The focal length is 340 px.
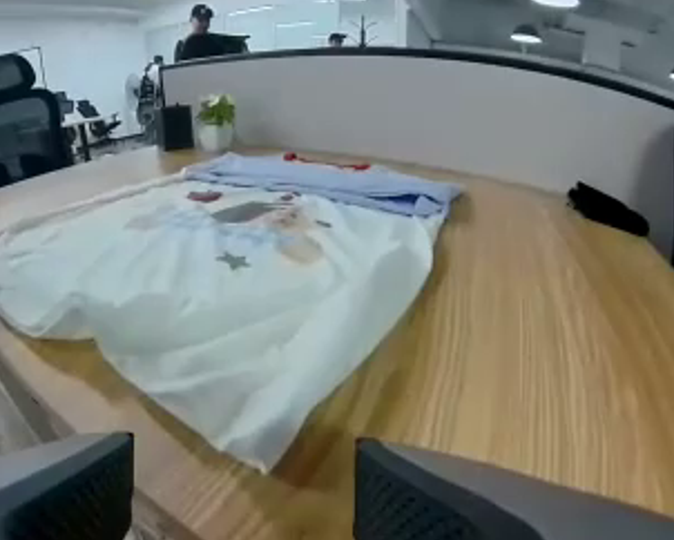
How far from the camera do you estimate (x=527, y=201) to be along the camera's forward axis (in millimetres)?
594

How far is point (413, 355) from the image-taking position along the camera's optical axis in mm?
217

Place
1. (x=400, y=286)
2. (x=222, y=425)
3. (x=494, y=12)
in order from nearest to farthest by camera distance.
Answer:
1. (x=222, y=425)
2. (x=400, y=286)
3. (x=494, y=12)

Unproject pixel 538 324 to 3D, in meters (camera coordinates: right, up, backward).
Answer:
(0.163, -0.042, -0.263)

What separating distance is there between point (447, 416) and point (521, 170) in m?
0.698

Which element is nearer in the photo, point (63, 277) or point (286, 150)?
point (63, 277)

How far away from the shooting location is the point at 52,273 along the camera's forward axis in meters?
0.235

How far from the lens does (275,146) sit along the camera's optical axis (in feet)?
2.896

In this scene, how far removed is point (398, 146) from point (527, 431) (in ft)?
2.352

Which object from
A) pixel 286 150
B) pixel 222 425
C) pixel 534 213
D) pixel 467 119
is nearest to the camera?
pixel 222 425

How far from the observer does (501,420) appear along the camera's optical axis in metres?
0.177

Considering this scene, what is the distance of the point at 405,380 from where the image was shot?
0.646 ft

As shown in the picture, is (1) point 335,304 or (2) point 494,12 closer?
(1) point 335,304

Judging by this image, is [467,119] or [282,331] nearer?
[282,331]

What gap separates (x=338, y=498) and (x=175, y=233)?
30.4 cm

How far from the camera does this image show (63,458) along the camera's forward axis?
0.055m

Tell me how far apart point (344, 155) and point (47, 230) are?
0.659m

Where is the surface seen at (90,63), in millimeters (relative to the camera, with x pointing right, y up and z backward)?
(-3945, 3618, -4170)

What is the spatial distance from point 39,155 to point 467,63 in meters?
1.342

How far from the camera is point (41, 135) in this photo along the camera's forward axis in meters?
0.871

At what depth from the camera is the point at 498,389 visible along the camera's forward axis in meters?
0.198

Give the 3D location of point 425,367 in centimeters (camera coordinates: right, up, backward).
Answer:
(5.6, -5.9, -20.9)

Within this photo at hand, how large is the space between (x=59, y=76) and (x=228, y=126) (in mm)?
5654
